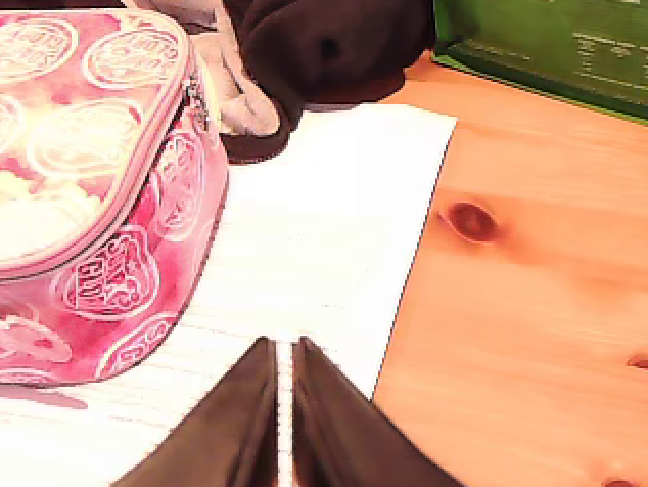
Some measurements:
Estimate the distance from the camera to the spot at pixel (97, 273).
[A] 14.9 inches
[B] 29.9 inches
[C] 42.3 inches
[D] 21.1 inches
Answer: [A]
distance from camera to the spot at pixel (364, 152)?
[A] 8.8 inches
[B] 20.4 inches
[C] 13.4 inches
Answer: [B]
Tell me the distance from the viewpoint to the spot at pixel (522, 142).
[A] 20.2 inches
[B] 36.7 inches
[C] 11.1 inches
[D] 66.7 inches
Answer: [A]
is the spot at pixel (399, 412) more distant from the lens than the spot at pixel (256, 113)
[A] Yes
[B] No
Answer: [B]
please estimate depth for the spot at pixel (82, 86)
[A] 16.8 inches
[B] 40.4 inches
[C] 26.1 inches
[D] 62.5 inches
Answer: [A]
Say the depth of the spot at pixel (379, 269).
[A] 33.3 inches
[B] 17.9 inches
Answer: [B]
